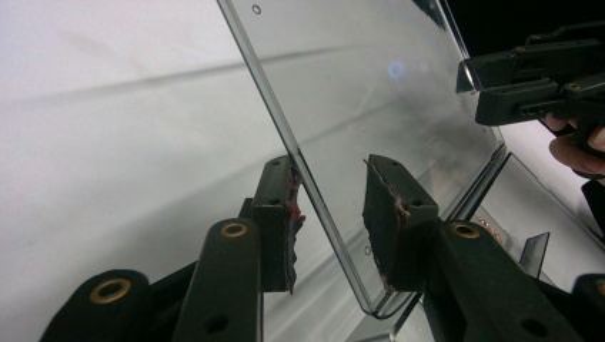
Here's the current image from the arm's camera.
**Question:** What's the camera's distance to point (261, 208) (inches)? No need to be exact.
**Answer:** 3

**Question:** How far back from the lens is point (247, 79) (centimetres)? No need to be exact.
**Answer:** 20

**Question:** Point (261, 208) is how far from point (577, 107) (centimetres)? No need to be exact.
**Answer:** 20

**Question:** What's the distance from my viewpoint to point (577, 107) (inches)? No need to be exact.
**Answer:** 7

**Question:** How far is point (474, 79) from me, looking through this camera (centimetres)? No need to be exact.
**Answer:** 22

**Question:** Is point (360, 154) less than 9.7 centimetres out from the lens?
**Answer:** no

